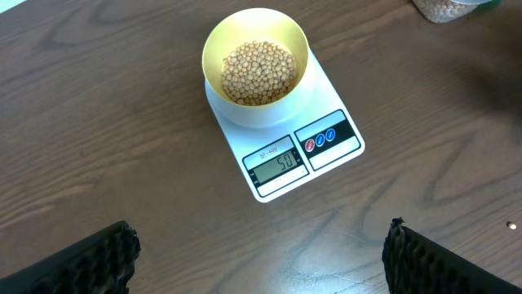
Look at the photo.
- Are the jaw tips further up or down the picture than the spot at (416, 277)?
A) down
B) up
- B) up
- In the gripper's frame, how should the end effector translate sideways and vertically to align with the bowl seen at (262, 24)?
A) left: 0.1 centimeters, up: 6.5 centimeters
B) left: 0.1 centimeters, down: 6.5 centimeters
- A) left: 0.1 centimeters, up: 6.5 centimeters
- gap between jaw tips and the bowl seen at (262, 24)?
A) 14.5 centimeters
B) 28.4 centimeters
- B) 28.4 centimeters
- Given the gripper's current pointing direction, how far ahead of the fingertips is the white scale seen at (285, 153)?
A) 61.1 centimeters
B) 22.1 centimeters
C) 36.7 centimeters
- B) 22.1 centimeters
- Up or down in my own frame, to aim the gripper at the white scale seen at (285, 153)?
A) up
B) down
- B) down
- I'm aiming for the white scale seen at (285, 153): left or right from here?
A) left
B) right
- B) right
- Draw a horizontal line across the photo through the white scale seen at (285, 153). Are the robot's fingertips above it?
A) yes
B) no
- B) no
